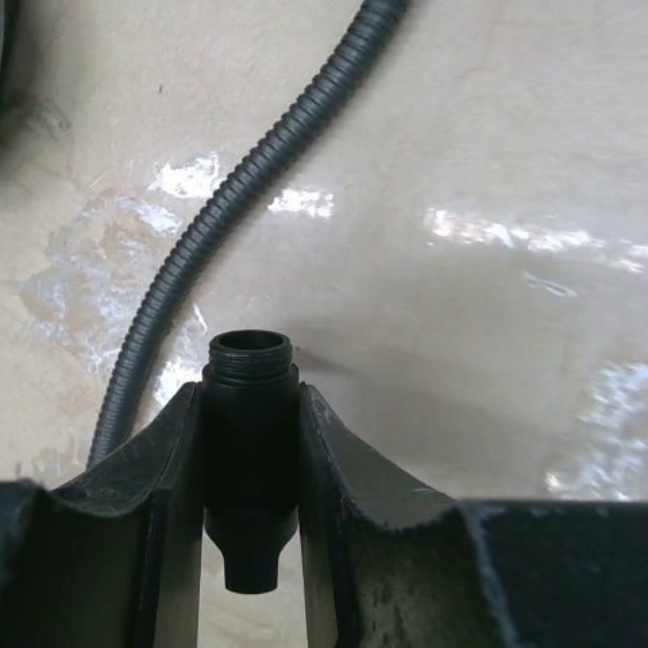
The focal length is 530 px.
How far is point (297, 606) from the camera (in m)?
0.208
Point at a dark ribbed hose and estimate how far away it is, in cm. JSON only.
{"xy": [342, 74], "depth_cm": 17.5}
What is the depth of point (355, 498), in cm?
7.1
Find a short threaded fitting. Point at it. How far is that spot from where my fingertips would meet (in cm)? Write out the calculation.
Where the fingertips would meet: at (252, 396), depth ≈ 14.9 cm
Short threaded fitting: at (242, 357), depth ≈ 11.9 cm
Ahead = object depth - fingertip depth = 11.9 - 14.9 = -3.0 cm
Right of the fingertips ≈ -0.2 cm
Down from the fingertips ≈ -1.2 cm
Total distance = √(ahead² + right² + down²) = √((-3.0)² + (-0.2)² + (-1.2)²) = 3.2 cm
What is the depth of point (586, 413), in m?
0.164
